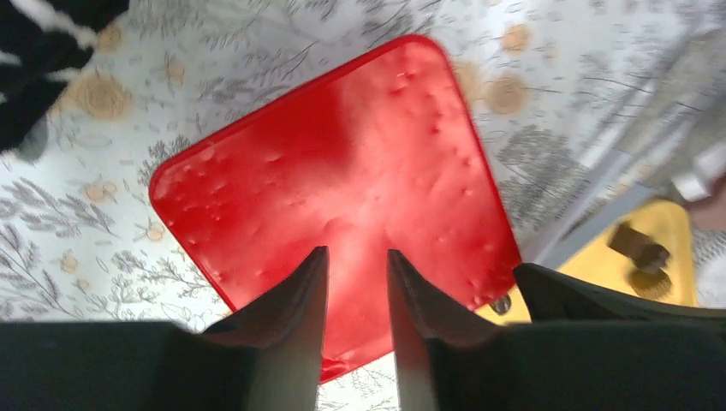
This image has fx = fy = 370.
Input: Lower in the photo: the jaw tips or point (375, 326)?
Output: point (375, 326)
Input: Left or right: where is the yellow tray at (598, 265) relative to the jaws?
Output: right
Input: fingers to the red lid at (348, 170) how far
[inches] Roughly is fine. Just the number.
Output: 3
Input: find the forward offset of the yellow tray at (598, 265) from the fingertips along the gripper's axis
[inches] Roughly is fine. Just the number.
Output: 4
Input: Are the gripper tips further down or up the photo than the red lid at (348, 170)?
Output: down
